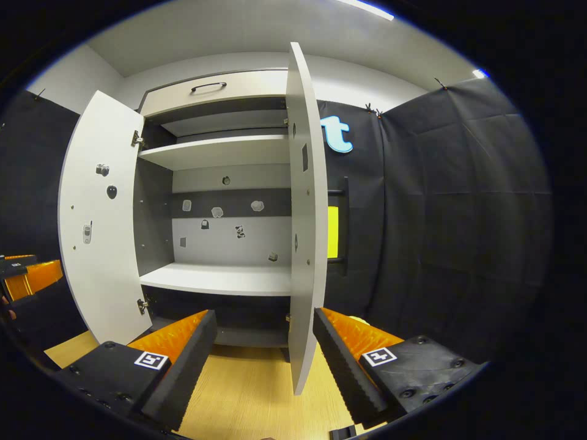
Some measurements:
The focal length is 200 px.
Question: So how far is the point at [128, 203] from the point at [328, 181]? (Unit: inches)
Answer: Roughly 29.3 in

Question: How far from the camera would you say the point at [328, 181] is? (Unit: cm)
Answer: Roughly 81.0 cm

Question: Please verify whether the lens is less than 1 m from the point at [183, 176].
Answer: Yep

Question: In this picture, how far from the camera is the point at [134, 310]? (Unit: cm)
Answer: Roughly 37.4 cm

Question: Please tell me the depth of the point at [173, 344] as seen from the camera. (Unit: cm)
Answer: Roughly 7.4 cm

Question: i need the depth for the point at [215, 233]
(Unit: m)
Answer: Roughly 0.699 m

